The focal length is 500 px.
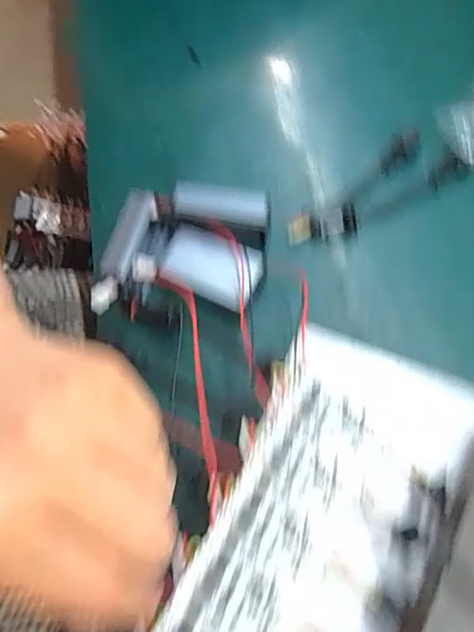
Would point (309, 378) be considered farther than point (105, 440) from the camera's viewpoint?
Yes

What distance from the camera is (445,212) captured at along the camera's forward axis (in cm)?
27.4

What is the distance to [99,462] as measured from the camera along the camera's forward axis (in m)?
0.146

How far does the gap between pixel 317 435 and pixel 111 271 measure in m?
0.125

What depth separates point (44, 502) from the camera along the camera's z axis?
0.450 ft

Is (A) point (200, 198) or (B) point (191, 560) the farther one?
(A) point (200, 198)

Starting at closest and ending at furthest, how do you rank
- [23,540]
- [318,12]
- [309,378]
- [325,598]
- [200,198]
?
[23,540], [325,598], [309,378], [200,198], [318,12]

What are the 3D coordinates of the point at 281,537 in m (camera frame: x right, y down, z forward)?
(0.017, 0.080, 0.191)

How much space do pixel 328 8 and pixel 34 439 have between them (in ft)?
1.584

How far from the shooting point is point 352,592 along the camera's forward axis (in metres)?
0.181

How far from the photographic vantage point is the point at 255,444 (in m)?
0.204

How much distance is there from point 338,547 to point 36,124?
955 mm

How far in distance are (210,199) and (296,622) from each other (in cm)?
18.6

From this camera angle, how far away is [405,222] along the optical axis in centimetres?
27.9

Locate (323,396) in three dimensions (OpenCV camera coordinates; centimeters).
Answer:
(3.6, 3.3, 20.9)

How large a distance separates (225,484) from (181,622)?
4.6 cm

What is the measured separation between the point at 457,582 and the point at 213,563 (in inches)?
3.24

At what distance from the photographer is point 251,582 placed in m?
0.187

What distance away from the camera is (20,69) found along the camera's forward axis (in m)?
1.514

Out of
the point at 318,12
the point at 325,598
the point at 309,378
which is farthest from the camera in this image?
the point at 318,12

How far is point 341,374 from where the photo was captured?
21.0cm

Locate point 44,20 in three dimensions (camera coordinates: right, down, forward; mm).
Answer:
(-567, -870, 1407)

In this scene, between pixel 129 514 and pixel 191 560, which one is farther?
pixel 191 560
